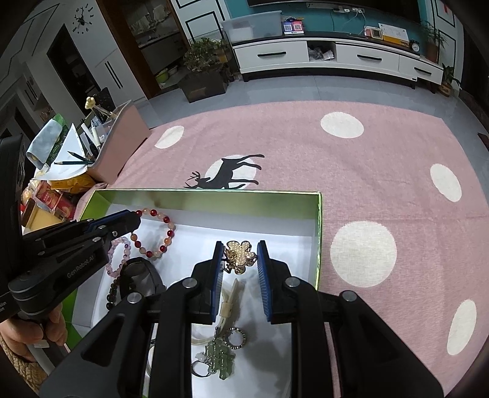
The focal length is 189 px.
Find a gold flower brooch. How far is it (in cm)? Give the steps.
Position in the image: (240, 255)
Endpoints: (239, 275), (241, 242)
Apparent size = sqrt((241 - 239)^2 + (275 - 242)^2) = 33 px
Physical size ≈ 2.3 cm
Depth = focal length * physical size / apparent size = 189 * 2.3 / 33 = 13.2 cm
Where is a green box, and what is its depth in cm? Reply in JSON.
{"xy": [207, 197], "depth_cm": 15.0}
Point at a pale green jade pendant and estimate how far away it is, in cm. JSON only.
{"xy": [219, 359], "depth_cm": 11.9}
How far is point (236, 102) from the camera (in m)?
1.30
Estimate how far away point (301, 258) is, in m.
0.16
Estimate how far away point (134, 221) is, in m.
0.17
